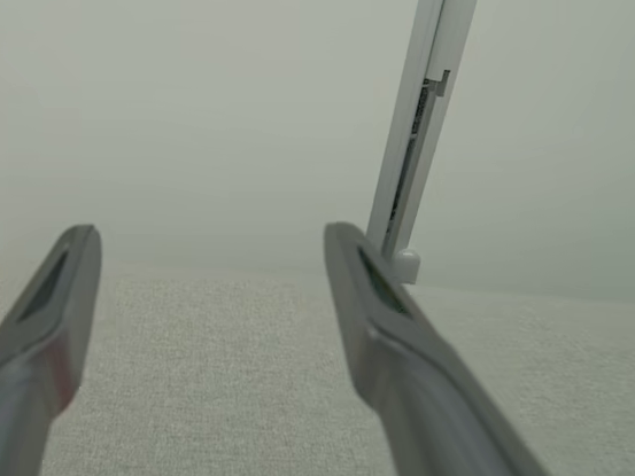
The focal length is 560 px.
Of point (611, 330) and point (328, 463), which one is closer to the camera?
point (328, 463)

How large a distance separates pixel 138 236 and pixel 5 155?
209 mm

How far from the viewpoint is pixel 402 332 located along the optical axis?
8.0 centimetres

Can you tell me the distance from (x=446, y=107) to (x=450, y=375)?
716 millimetres

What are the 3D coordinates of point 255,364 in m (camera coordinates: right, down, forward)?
(-0.039, 0.079, 0.358)

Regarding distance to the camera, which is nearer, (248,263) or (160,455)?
(160,455)

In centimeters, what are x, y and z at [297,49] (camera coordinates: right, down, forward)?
(-2.3, -23.4, 68.8)

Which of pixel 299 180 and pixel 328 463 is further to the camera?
pixel 299 180

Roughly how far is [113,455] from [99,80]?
523 mm

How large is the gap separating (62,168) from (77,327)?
0.70 metres

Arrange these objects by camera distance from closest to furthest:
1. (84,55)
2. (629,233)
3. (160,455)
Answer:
(160,455) < (84,55) < (629,233)

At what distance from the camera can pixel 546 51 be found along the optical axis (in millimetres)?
737

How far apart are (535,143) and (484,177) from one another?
7.8 cm

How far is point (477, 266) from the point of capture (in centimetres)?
86.9

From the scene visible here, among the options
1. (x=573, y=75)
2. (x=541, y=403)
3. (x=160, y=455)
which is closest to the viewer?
(x=160, y=455)

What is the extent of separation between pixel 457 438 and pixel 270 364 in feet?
0.99

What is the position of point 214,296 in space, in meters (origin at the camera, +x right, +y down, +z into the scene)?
(-0.078, 0.044, 0.424)

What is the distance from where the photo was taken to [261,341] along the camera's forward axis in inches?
15.06

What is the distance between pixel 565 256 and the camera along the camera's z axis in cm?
88.2

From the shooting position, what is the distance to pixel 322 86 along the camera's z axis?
2.342ft

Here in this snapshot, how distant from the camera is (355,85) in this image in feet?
2.36

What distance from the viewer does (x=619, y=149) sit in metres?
0.81

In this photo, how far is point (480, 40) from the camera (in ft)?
2.36
